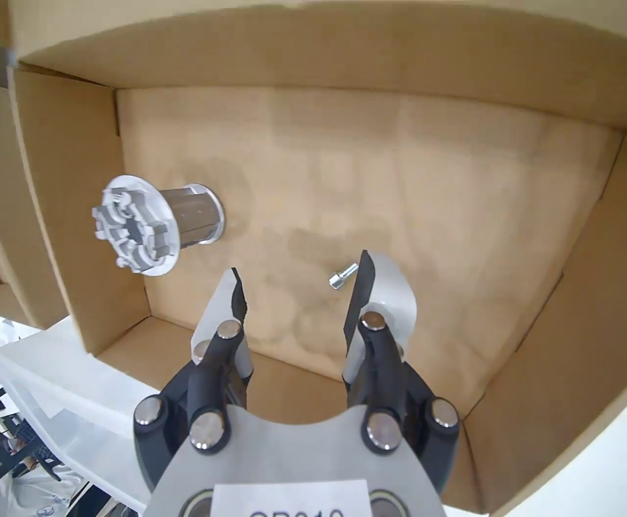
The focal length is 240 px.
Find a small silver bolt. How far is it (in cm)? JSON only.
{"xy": [342, 276], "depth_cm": 15.5}
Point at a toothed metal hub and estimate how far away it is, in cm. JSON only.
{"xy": [147, 224], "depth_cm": 11.7}
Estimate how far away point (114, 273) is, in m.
0.192
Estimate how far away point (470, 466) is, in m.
0.145
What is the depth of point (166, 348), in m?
0.211
